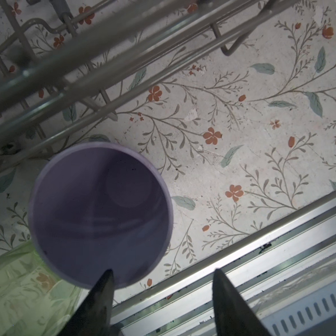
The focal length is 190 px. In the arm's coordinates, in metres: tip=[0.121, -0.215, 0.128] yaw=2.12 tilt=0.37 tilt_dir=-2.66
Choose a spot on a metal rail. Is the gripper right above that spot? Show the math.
Metal rail: at (303, 236)
Where the gripper would land: (160, 265)
Offset right in the image ≈ 0.170 m
Offset up in the image ≈ -0.033 m (measured parallel to the ground, though from here the point appears above the landing spot)
Image right, in the arm's axes = (cos(yaw), sin(yaw)) = (cos(2.12), sin(2.12)) = (-0.522, 0.853)
Image up, in the arm's axes = (-sin(yaw), cos(yaw)) = (-0.853, -0.522)
Move = offset right · image right + offset up · image up = 0.170 · (-0.522, 0.853) + (-0.033) · (-0.853, -0.522) = (-0.061, 0.162) m
New position = tip + move = (0.121, -0.215) + (-0.061, 0.162) = (0.060, -0.053) m
Length of the move = √((-0.061)² + 0.162²) = 0.173 m
Lined up (within 0.02 m)? 0.173 ≥ 0.02, so no
